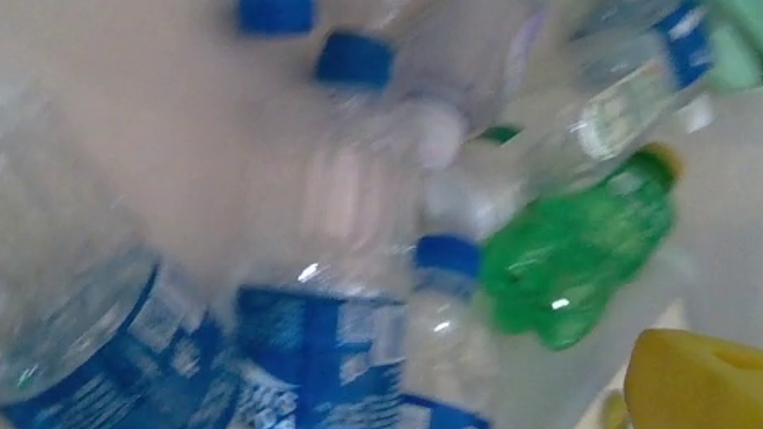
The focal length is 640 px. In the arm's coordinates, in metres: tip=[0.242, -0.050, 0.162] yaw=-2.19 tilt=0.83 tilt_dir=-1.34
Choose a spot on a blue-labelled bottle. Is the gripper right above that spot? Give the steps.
Blue-labelled bottle: at (98, 348)
Spot straight below the gripper: (93, 299)
Offset right in the picture ≈ 0.000 m
Offset up in the picture ≈ -0.012 m
Picture right, in the arm's axes = (cos(yaw), sin(yaw)) = (cos(-2.19), sin(-2.19)) = (-0.580, -0.814)
Picture up, in the arm's axes = (-sin(yaw), cos(yaw)) = (0.814, -0.580)
Move = offset right × picture right + offset up × picture up = 0.000 × (-0.580, -0.814) + (-0.012) × (0.814, -0.580) = (-0.010, 0.007) m
New position = tip + move = (0.242, -0.050) + (-0.010, 0.007) = (0.232, -0.043) m
Length of the move = √((-0.010)² + 0.007²) = 0.012 m
Lined up (within 0.02 m)? 0.012 < 0.02, so yes
